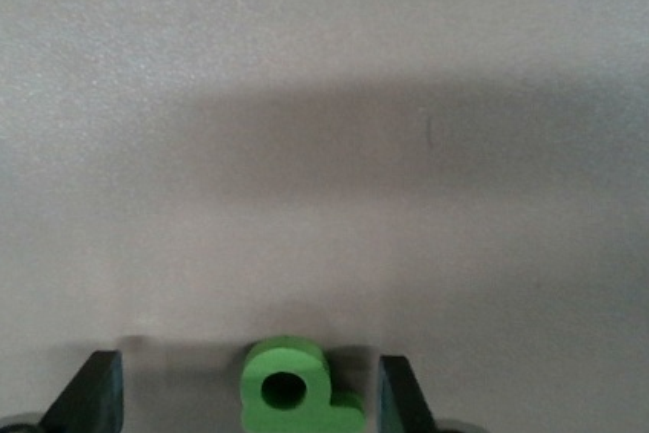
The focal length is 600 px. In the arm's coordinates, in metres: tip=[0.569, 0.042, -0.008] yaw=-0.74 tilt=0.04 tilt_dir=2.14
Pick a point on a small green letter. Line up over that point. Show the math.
Small green letter: pixel (297, 389)
Where the gripper would land: (249, 396)
Offset right in the picture: about 0.014 m
Offset up in the picture: about 0.003 m
Picture right, in the arm's axes = (cos(yaw), sin(yaw)) = (cos(-0.74), sin(-0.74)) = (0.738, -0.674)
Picture up, in the arm's axes = (-sin(yaw), cos(yaw)) = (0.674, 0.738)
Move = offset right * picture right + offset up * picture up = 0.014 * (0.738, -0.674) + 0.003 * (0.674, 0.738) = (0.012, -0.007) m
Goal = tip + move = (0.569, 0.042) + (0.012, -0.007) = (0.581, 0.035) m
Distance to move = sqrt(0.012^2 + (-0.007)^2) = 0.014 m
Already lined up (within 0.02 m)? 0.014 < 0.02, so yes
